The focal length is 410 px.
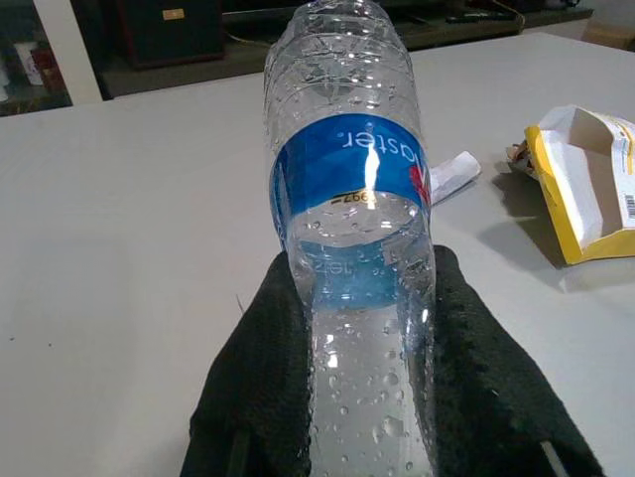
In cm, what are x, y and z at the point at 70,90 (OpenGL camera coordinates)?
(-55.4, 32.1, -86.4)

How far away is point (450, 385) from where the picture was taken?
0.07 meters

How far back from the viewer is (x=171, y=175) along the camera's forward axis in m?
0.38

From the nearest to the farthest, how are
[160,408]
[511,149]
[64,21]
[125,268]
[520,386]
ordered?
[520,386] < [160,408] < [125,268] < [511,149] < [64,21]

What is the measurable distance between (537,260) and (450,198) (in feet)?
0.29

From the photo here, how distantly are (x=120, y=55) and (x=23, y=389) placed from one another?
38.44 inches

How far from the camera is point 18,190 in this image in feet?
1.18

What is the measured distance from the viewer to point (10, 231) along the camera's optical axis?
31.2cm

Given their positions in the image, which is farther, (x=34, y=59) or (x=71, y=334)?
(x=34, y=59)

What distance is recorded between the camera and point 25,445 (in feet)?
0.61

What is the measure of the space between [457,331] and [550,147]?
11.10 inches

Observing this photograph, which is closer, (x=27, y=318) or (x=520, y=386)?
(x=520, y=386)

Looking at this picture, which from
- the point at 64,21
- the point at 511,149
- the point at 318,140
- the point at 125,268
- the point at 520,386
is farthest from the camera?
the point at 64,21

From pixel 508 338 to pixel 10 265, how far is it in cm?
33.2

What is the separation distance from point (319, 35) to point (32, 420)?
220mm

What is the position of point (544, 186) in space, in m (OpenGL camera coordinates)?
(0.161, 0.038, -0.293)

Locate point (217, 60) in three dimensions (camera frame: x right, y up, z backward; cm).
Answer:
(-26.9, 44.7, -100.3)

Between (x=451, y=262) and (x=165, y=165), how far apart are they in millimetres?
368

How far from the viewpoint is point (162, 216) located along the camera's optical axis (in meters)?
0.33

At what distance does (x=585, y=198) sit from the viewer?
0.28 m

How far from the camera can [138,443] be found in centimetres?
18.7

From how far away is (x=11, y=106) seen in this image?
33.84 inches
